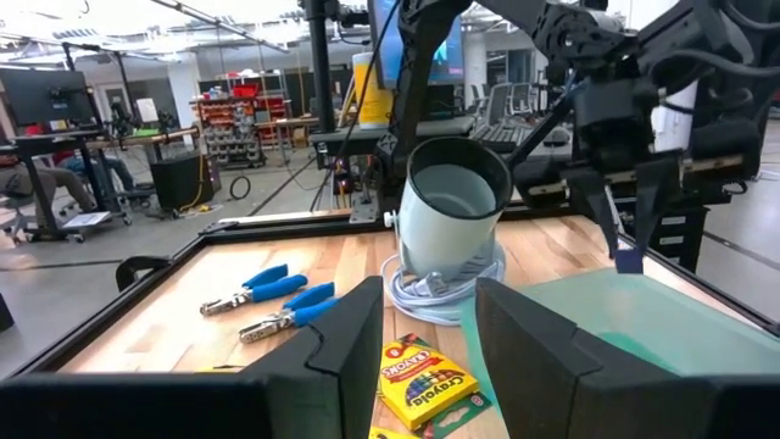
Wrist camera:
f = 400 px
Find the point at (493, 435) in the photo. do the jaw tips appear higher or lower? Higher
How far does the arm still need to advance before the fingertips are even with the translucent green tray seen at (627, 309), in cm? About 24 cm
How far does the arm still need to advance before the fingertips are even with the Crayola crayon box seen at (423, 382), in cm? About 17 cm
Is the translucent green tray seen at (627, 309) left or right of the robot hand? Right
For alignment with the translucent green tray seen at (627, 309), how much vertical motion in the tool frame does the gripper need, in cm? Down: 15 cm
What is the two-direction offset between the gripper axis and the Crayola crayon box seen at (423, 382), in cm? Right: 1 cm and down: 19 cm
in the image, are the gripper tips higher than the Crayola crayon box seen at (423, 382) Yes
